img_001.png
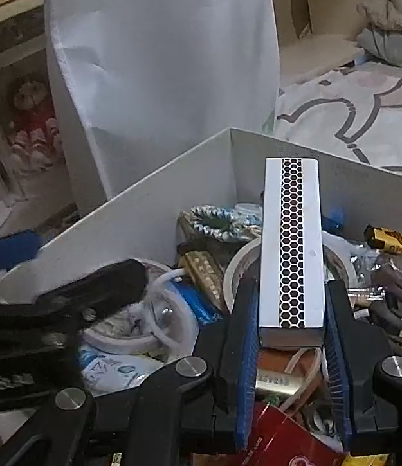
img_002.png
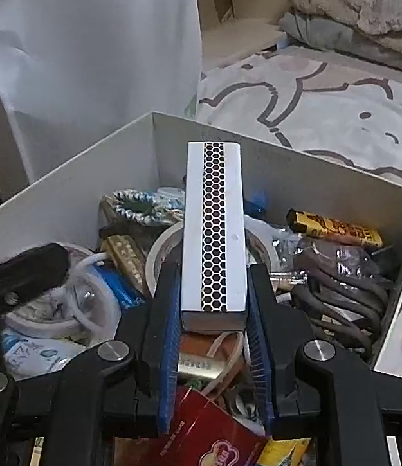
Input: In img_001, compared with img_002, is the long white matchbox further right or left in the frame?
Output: Right
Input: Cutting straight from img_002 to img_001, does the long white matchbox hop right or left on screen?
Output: Right
